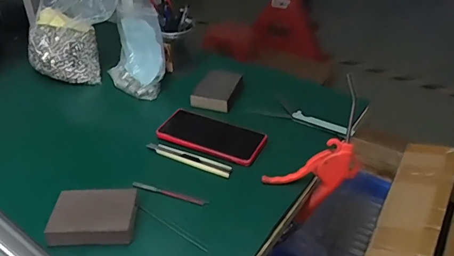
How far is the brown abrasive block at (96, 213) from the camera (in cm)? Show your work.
Opposite edges: (49, 218), (136, 216)
Physical size ≈ 10.7 cm
Size in pixels = √((136 − 49)² + (218 − 216)²) = 87 px
Focal length ≈ 420 px
Depth = focal length × physical size ÷ size in pixels = 420 × 10.7 ÷ 87 = 51.7 cm
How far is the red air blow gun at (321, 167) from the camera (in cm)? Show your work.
Opposite edges: (294, 219), (359, 163)
Physical size ≈ 12.2 cm
Size in pixels = √((359 − 294)² + (219 − 163)²) = 86 px
Depth = focal length × physical size ÷ size in pixels = 420 × 12.2 ÷ 86 = 59.6 cm
